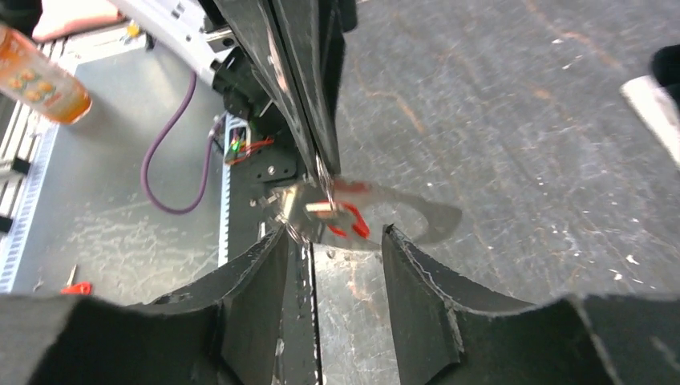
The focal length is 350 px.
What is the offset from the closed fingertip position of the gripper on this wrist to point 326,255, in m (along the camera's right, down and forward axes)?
(-0.013, 0.061, 0.289)

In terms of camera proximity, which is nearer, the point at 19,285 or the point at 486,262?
the point at 486,262

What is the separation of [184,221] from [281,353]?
0.763 ft

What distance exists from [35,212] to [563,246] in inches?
30.34

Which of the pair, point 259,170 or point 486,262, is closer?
point 486,262

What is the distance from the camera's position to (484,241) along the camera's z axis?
0.406m

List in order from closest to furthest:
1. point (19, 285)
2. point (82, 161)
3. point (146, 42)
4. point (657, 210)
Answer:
point (657, 210)
point (19, 285)
point (82, 161)
point (146, 42)

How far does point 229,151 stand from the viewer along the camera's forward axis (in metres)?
0.521

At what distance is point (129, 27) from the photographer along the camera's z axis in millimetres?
706

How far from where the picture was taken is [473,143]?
457 millimetres

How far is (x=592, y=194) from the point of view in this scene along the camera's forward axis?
15.79 inches

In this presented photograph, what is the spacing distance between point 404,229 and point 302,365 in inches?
7.80

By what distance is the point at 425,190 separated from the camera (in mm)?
445

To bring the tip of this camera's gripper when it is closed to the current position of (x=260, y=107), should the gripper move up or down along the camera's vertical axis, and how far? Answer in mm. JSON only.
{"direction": "up", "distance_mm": 122}

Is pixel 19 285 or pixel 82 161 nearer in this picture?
pixel 19 285

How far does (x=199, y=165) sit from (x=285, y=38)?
0.450 meters

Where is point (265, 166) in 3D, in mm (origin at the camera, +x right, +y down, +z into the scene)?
(-104, -39, 497)

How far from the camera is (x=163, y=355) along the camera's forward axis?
5.0 cm

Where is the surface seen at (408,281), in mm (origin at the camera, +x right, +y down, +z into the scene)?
(19, 24, 93)

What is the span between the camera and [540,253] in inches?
15.26

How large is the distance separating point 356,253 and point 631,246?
301 millimetres

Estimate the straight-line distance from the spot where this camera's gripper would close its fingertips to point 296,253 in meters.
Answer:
0.308

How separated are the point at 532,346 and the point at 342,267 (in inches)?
15.54

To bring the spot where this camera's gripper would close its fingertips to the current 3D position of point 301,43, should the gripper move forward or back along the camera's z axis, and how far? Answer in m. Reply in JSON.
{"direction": "back", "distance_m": 0.022}

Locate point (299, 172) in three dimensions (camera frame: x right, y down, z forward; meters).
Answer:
(-0.055, -0.030, 0.490)

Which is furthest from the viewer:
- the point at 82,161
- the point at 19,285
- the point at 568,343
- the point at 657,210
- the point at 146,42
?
the point at 146,42

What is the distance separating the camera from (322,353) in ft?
1.293
